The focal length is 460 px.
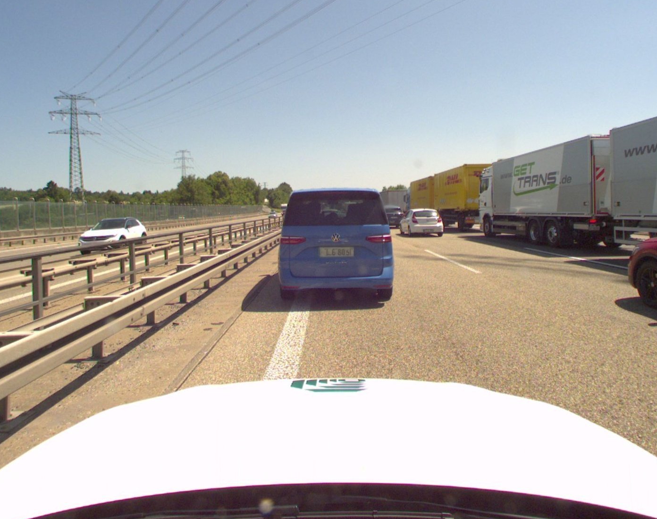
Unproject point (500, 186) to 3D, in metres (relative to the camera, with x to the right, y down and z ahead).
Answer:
(7.94, -3.40, 21.02)

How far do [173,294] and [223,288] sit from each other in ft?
9.27

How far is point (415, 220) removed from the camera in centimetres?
2390

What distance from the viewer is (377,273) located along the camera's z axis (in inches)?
285

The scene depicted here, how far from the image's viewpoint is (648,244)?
22.7 ft

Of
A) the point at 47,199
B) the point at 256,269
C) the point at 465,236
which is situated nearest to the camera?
the point at 256,269

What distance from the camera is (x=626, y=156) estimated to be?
478 inches

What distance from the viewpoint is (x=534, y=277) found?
9.98m

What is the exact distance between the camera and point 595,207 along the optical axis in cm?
1378

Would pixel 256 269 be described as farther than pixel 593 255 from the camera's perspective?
No

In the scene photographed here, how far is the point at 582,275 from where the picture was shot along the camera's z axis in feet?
32.8

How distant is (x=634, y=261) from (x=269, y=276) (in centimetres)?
680

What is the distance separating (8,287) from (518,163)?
717 inches

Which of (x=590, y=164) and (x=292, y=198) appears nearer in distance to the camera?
(x=292, y=198)

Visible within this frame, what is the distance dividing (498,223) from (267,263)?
13364mm

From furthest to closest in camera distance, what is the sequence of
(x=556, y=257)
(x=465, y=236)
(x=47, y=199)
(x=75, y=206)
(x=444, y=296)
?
(x=75, y=206)
(x=47, y=199)
(x=465, y=236)
(x=556, y=257)
(x=444, y=296)

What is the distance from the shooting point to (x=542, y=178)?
55.8ft

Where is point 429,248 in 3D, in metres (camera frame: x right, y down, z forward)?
(3.71, -0.44, 16.94)

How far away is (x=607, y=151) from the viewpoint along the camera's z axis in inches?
514

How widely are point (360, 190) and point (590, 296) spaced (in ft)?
14.0

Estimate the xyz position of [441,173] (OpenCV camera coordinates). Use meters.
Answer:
(8.04, -6.08, 32.26)

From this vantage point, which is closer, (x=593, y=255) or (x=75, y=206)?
(x=593, y=255)

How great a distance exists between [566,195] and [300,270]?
39.2 ft
